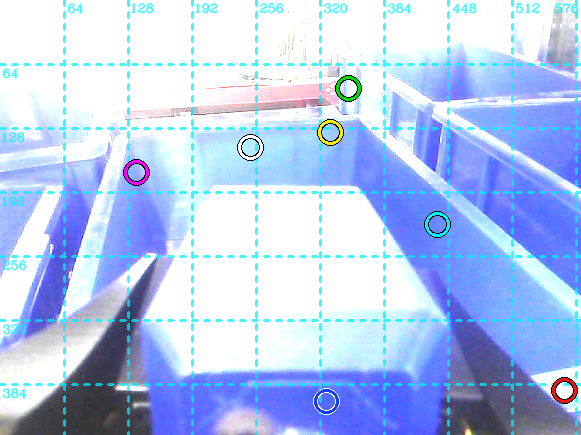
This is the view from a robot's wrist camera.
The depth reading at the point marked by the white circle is 0.643 m.
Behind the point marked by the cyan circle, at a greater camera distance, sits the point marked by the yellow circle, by 0.188 m.
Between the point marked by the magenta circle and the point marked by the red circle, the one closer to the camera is the point marked by the red circle.
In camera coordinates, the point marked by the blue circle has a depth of 0.063 m.
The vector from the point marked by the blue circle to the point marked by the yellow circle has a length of 0.612 m.
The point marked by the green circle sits 1.076 m from the camera.
